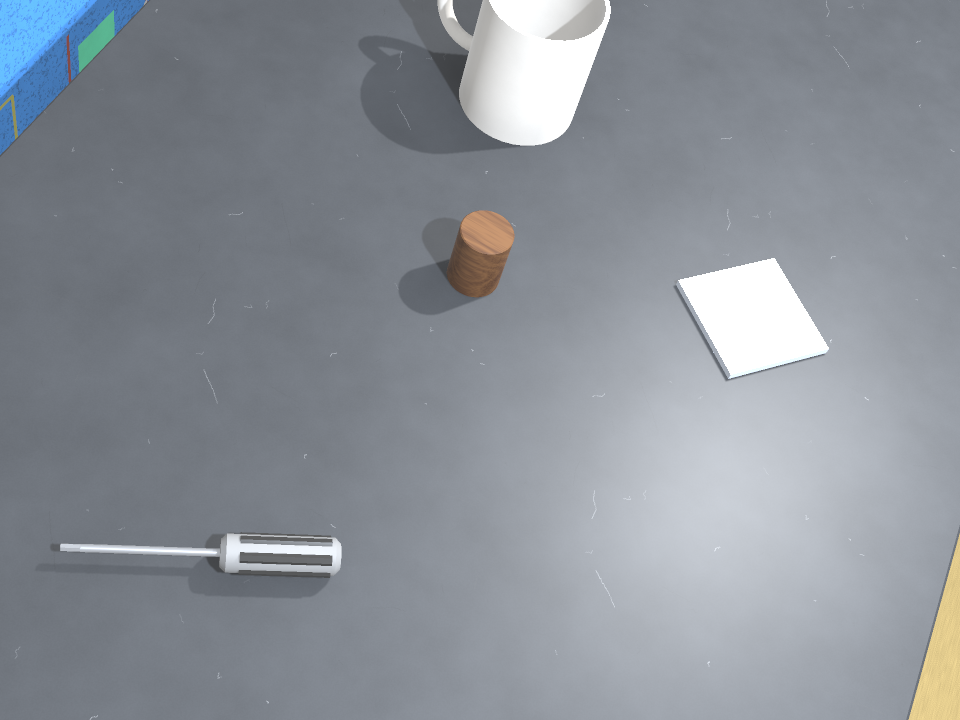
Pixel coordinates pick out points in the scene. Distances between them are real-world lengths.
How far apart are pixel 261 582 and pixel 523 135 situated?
14.30 inches

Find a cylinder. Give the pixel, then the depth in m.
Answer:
(480, 253), 0.836 m

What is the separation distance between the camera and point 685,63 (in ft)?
3.37

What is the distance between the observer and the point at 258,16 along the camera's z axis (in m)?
0.97

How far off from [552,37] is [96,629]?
0.50 m

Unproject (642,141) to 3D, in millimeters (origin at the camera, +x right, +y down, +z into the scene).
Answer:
(112, -151, 976)

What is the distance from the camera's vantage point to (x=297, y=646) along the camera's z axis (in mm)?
727

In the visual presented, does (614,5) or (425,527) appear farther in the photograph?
(614,5)

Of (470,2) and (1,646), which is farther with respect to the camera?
(470,2)

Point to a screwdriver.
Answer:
(251, 554)

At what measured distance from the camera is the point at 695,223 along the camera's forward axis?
37.15 inches

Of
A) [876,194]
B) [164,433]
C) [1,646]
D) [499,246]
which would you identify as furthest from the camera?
[876,194]

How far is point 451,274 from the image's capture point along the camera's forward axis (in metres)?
0.87

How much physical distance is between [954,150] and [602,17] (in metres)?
0.30

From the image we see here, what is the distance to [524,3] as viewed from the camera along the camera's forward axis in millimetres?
947

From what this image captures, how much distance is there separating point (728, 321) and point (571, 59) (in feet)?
0.63

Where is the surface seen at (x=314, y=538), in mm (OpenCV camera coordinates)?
(-87, 94, 740)

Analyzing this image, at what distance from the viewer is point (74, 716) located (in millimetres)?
685

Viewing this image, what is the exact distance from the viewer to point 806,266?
942mm
